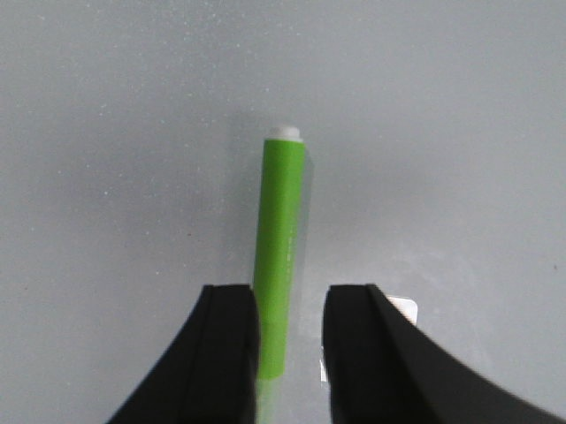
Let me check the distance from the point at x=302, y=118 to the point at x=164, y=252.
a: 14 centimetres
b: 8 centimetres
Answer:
b
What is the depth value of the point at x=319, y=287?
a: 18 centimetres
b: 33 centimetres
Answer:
a
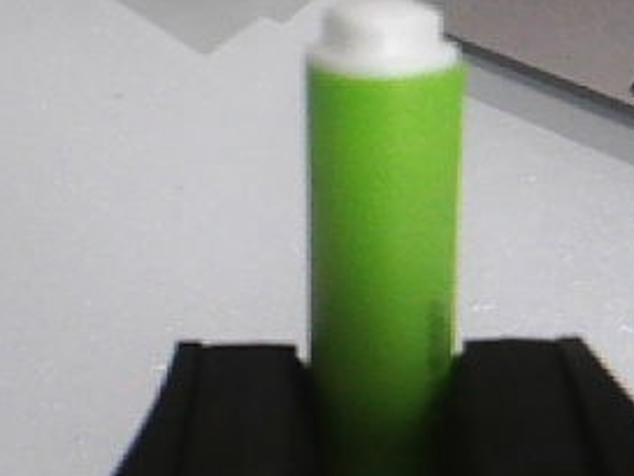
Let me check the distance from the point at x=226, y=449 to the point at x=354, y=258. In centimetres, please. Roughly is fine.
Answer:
2 centimetres
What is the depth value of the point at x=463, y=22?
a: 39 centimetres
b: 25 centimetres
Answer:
a
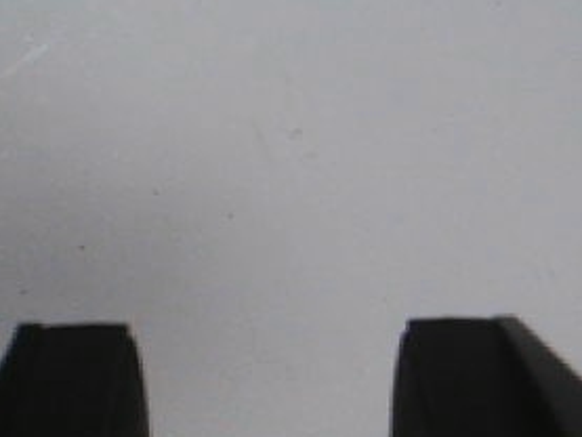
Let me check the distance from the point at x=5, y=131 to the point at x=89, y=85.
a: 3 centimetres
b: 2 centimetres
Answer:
a
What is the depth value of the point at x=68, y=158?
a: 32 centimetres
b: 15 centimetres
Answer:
a
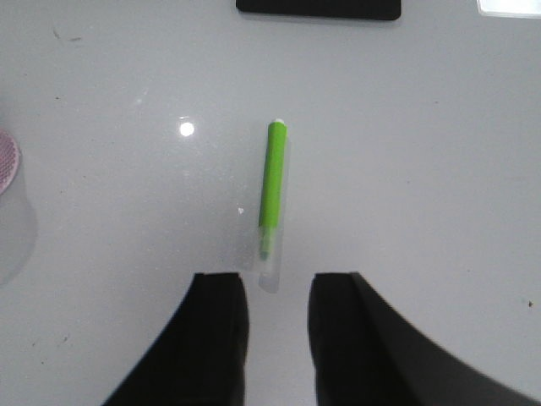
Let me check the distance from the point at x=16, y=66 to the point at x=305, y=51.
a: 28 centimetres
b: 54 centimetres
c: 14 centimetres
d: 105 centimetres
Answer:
a
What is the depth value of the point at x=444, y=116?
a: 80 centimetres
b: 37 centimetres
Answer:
b
